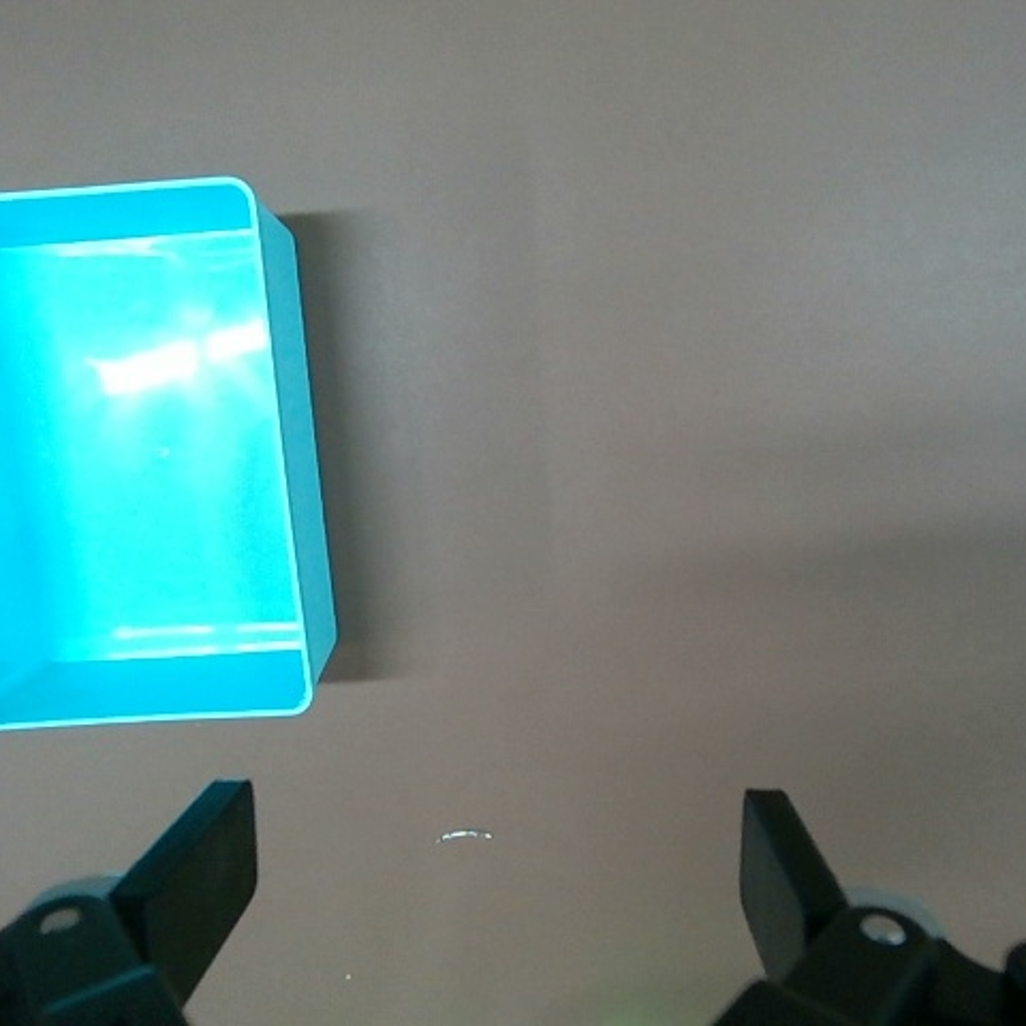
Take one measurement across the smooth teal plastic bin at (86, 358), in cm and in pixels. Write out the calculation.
True size ≈ 32.2 cm
Opposite edges: (78, 189), (114, 720)
Size in the image = sqrt((114 - 78)^2 + (720 - 189)^2) = 532 px
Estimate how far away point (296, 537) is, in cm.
51.0
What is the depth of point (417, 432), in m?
0.59
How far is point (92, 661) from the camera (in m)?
0.61
